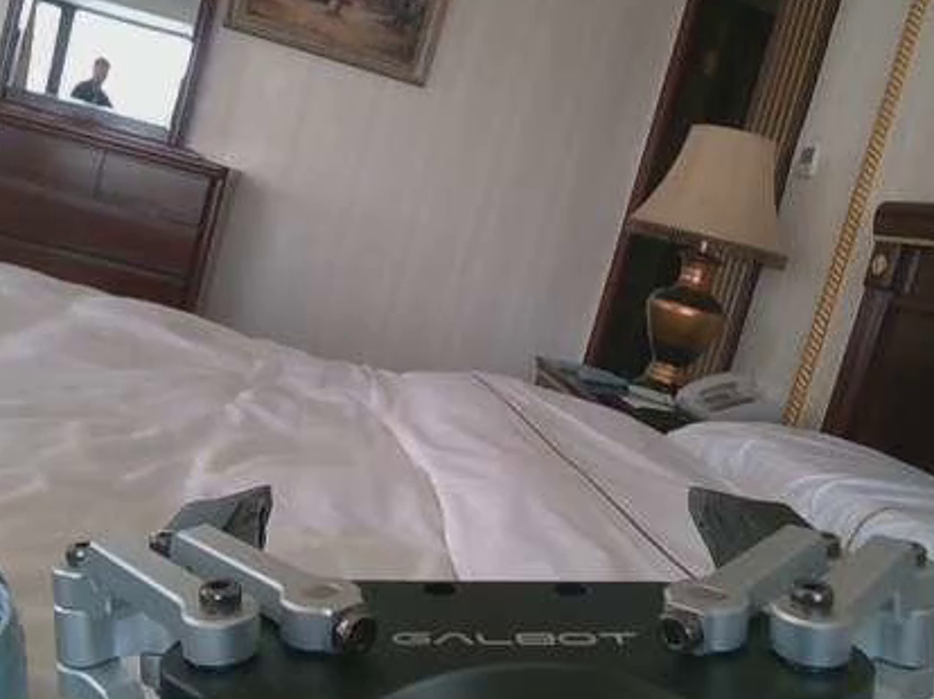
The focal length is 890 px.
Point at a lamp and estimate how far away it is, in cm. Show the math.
Position in the image: (714, 204)
Opposite edges: (697, 125), (715, 336)
Span in pixels = sqrt((715 - 697)^2 + (336 - 125)^2) = 212 px
Real span: about 56.3 cm
Depth = focal length * real span / span in pixels = 890 * 56.3 / 212 = 236.4 cm
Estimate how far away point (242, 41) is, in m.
3.352
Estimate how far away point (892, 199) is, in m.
2.011
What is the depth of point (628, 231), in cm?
352.1
